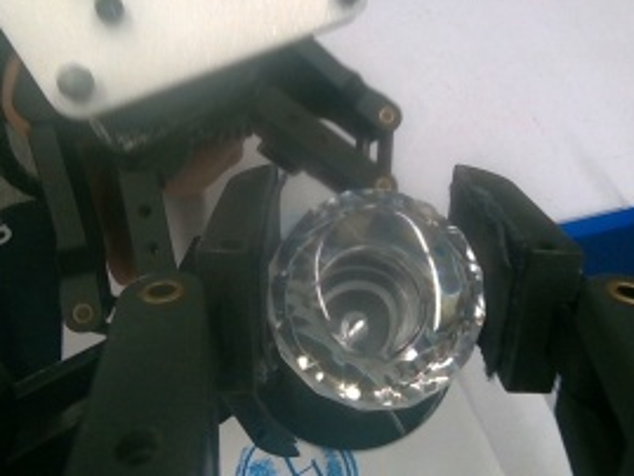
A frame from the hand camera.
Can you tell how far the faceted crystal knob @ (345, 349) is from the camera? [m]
0.078 meters
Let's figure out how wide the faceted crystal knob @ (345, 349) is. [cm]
3.3 centimeters
